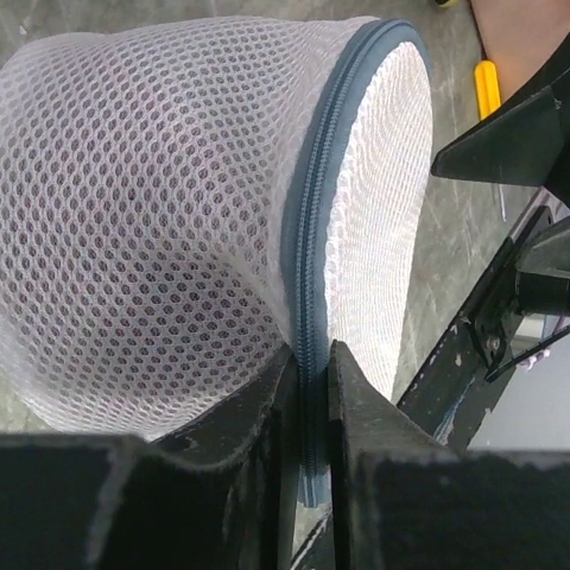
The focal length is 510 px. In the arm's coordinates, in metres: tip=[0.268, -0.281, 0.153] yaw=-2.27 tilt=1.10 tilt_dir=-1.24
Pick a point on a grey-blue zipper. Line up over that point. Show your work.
Grey-blue zipper: pixel (305, 216)
Where the gripper would land: (117, 318)
Offset right in the image ≈ -0.023 m (measured parallel to the ground, though from here the point appears right of the landing spot)
Offset up in the image ≈ 0.035 m
Image right, in the arm's axes = (cos(yaw), sin(yaw)) = (cos(-2.27), sin(-2.27)) = (-0.644, -0.765)
Image up, in the arm's axes = (-sin(yaw), cos(yaw)) = (0.765, -0.644)
Move = offset right * image right + offset up * image up = -0.023 * (-0.644, -0.765) + 0.035 * (0.765, -0.644) = (0.042, -0.005) m
Goal = tip + move = (0.268, -0.281) + (0.042, -0.005) = (0.310, -0.286) m
Distance to move = sqrt(0.042^2 + (-0.005)^2) = 0.042 m
Lined up to begin with (within 0.02 m)? 0.042 >= 0.02, so no
